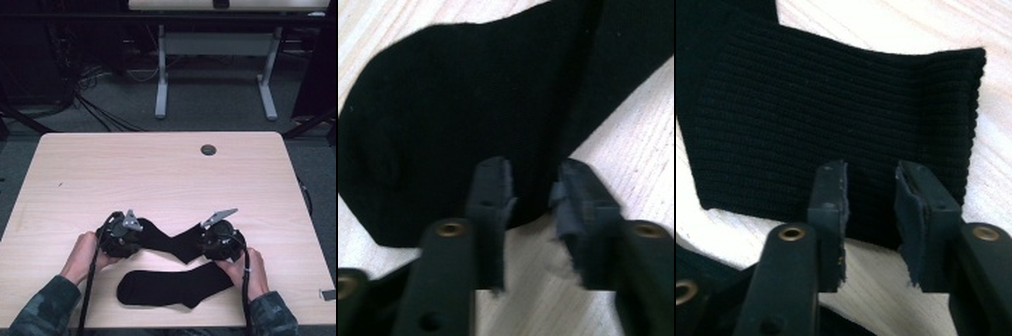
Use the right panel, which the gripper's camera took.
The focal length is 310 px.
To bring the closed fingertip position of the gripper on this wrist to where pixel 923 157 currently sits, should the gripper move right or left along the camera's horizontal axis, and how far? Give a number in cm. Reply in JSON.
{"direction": "right", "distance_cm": 1.7}

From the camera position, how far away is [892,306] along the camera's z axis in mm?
105

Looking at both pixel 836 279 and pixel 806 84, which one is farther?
pixel 806 84

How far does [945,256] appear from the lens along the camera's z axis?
7.2 centimetres

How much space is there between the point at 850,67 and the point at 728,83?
42 mm

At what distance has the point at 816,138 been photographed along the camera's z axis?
0.327 ft

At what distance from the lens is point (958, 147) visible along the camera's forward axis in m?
0.10

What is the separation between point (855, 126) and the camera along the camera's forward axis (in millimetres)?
101

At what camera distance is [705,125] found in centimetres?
9.8

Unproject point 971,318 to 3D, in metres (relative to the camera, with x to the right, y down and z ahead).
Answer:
(0.026, 0.031, 0.061)

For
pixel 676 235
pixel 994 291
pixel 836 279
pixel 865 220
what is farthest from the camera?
pixel 676 235

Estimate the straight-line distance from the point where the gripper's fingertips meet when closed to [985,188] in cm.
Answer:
4.5

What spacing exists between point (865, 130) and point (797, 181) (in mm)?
28

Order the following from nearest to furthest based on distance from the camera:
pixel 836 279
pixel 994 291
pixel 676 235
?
pixel 994 291, pixel 836 279, pixel 676 235

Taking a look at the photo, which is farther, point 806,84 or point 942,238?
point 806,84

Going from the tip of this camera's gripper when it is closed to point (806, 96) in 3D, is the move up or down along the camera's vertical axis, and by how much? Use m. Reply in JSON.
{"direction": "up", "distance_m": 0.031}

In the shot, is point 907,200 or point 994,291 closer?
point 994,291

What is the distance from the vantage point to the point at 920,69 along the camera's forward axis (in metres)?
0.10

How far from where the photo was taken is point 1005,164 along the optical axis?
0.12 m

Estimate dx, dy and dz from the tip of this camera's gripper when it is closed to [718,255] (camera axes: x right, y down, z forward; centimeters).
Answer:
(-5.5, 2.6, 0.0)

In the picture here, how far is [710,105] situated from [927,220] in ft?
0.25

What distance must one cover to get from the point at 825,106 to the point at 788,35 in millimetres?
31

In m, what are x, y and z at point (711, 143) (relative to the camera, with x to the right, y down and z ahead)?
(-0.042, -0.008, 0.097)

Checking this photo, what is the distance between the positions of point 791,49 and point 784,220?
5.9 centimetres

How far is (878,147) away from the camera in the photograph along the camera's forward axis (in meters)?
0.10

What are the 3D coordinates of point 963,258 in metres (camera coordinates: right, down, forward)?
(0.025, 0.019, 0.064)
